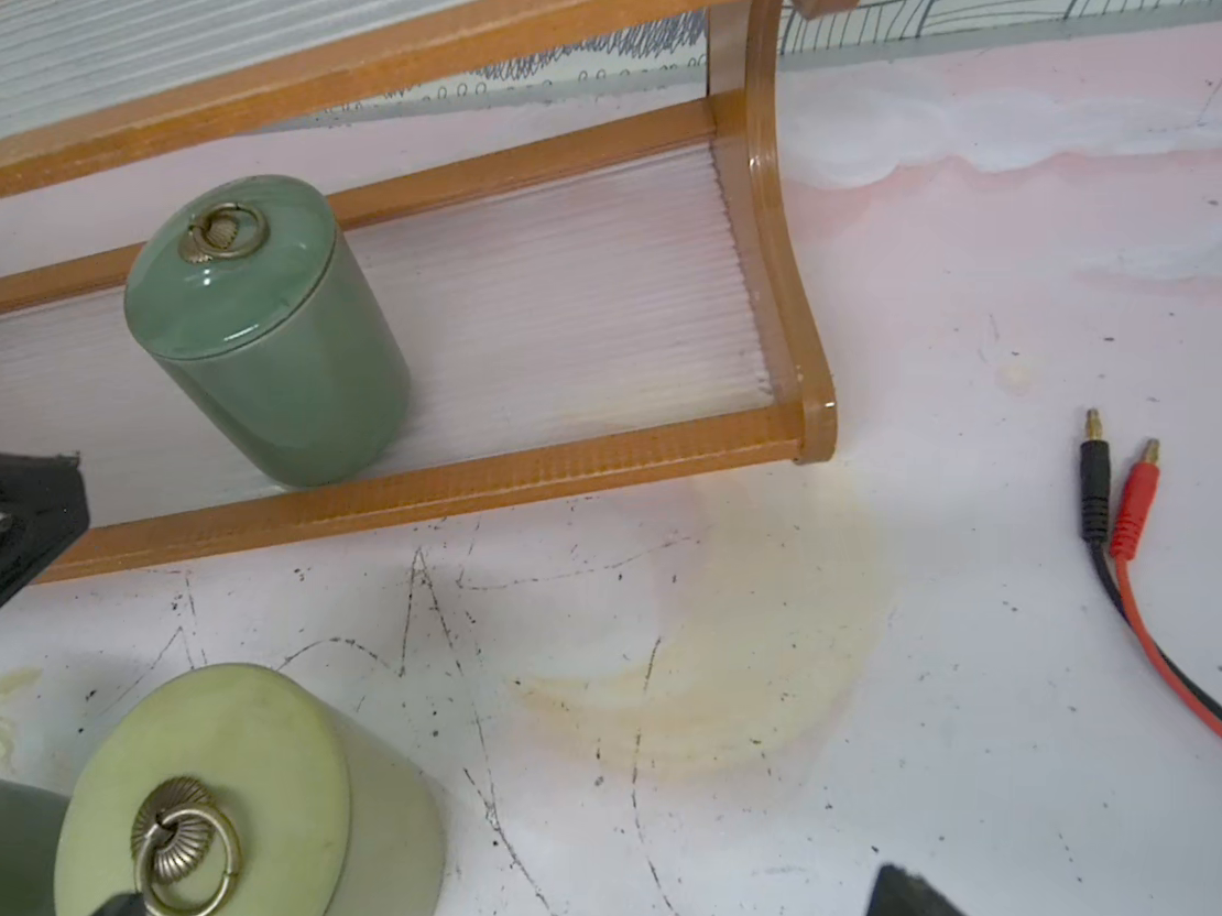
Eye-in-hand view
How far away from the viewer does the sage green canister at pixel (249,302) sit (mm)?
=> 238 mm.
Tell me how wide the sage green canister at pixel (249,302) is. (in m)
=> 0.074 m.
